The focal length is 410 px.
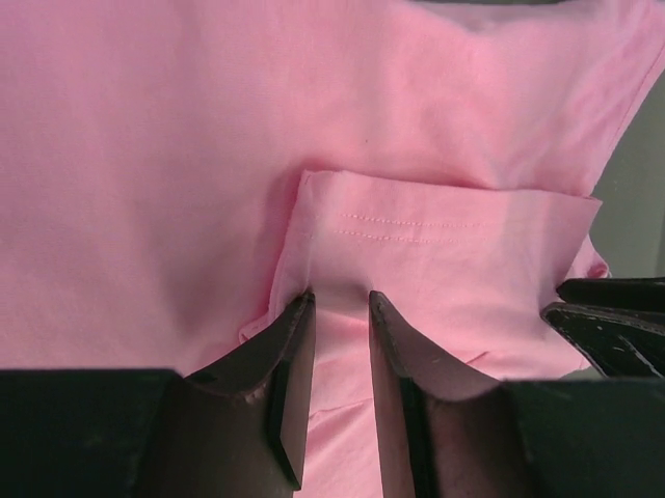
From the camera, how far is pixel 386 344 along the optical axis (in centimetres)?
9.3

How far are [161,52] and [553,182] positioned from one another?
18.5cm

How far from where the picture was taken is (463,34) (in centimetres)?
14.0

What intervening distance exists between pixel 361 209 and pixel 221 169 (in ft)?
0.168

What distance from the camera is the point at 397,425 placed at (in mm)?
70

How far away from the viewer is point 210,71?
0.367ft

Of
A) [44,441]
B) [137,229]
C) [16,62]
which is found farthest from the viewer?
[137,229]

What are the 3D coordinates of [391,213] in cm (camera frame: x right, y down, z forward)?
(2.0, -1.4, 15.3)

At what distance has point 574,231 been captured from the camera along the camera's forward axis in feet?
0.727

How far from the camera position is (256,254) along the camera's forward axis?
0.132 metres

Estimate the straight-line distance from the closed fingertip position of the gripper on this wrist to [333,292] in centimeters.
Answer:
0.4

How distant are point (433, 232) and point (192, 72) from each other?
0.342ft

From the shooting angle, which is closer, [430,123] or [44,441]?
[44,441]

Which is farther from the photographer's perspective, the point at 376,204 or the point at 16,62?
the point at 376,204

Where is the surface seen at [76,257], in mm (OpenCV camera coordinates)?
(-70, 2, 107)

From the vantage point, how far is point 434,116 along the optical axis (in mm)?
151

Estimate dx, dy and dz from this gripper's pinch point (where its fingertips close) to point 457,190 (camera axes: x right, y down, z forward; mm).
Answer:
(48, -43, 16)

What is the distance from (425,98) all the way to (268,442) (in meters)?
0.126

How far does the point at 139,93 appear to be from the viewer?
0.105 meters

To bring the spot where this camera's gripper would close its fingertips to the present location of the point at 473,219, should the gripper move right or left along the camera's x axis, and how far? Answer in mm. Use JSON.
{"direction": "right", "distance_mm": 57}

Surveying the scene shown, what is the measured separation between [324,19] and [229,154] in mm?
51

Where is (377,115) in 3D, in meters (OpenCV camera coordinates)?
(0.014, -0.046, 0.140)

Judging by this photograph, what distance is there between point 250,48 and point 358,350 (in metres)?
0.115

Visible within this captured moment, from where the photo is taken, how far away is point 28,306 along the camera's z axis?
10.4 cm

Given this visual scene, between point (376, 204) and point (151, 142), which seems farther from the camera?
point (376, 204)

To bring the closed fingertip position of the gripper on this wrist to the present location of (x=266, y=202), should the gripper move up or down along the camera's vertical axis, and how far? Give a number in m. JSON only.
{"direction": "up", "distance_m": 0.034}

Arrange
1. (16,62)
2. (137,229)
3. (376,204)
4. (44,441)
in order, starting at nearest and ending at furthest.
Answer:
1. (44,441)
2. (16,62)
3. (137,229)
4. (376,204)
